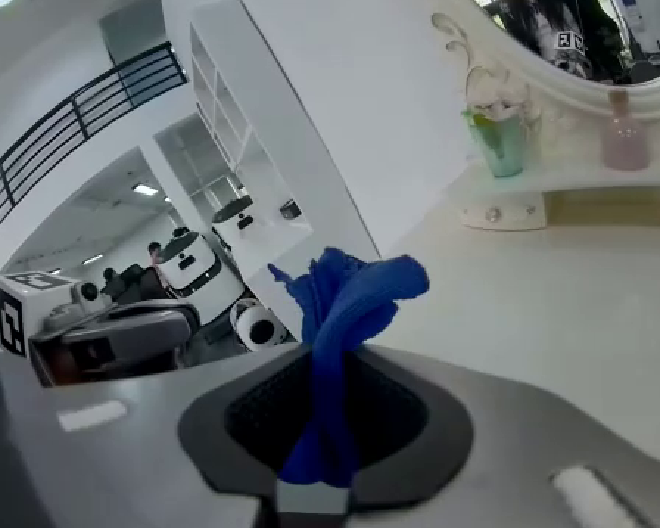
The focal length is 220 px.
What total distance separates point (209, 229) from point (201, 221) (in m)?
0.153

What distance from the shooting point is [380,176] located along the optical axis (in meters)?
0.765

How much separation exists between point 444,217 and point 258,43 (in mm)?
1033

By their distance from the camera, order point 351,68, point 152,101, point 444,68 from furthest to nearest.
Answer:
1. point 152,101
2. point 351,68
3. point 444,68

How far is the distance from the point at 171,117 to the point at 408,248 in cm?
335.5

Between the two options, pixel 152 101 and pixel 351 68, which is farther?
pixel 152 101

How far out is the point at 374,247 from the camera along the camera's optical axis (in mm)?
1142

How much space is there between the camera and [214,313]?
2.118 meters

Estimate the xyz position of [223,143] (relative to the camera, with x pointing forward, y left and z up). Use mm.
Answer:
(1293, 742, 809)

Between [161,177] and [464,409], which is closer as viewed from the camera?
[464,409]

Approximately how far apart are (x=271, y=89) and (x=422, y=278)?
101.3cm

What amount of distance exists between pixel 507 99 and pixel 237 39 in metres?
1.037

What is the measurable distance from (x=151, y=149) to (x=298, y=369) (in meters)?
3.376

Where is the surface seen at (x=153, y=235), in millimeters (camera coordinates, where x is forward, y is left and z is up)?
(3785, 3580, 484)

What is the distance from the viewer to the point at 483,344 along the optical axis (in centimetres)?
23.3

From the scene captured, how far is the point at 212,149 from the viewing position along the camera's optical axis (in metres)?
3.316

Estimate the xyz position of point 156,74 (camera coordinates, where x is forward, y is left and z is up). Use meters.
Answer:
(1.942, 2.483, 2.573)

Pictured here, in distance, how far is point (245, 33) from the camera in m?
0.614

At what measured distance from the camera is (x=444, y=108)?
412mm

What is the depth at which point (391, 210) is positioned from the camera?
84.9cm

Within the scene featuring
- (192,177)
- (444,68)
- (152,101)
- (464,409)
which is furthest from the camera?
(192,177)

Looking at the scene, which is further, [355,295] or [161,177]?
[161,177]

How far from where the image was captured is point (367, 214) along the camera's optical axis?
101.0 centimetres
